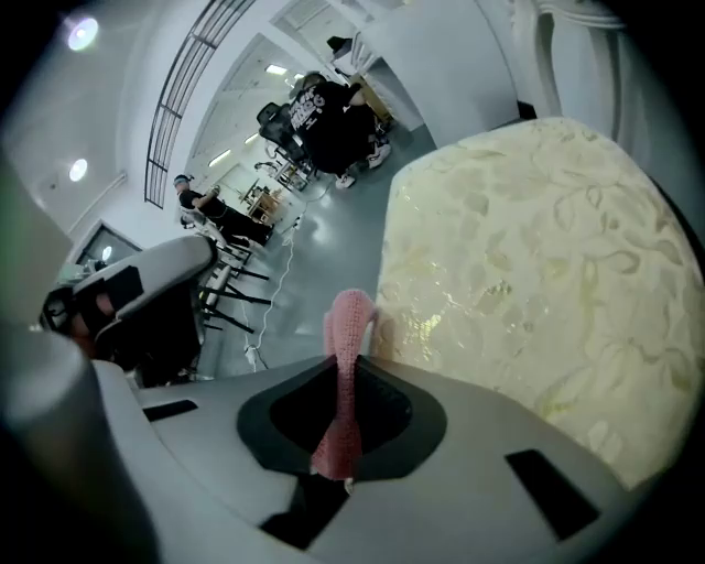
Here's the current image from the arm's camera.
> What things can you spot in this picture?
Chairs, people, a pink knitted item, cables, ceiling lights
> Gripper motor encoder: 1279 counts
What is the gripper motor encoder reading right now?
1279 counts
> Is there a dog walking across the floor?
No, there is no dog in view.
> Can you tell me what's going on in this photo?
A gripper holds up a pink knitted item beside a chair with a cream floral seat, while people are busy in the bright room behind.
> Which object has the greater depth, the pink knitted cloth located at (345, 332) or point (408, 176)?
Point (408, 176)
